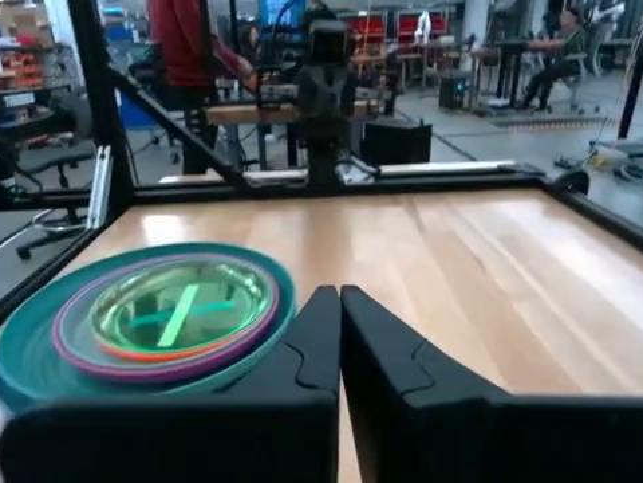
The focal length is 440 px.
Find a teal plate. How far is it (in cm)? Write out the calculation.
Location: (35, 377)
Endpoints: (0, 337), (294, 307)
Size in pixels = sqrt((294 - 0)**2 + (337 - 307)**2) = 296 px
Physical size ~ 23.9 cm
Distance = focal length * physical size / size in pixels = 440 * 23.9 / 296 = 35.5 cm
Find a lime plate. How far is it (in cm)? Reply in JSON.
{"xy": [176, 274], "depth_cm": 43.6}
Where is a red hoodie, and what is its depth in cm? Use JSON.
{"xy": [188, 67], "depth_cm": 211.4}
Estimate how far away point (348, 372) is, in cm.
8.9
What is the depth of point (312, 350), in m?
0.071
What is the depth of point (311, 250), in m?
0.556
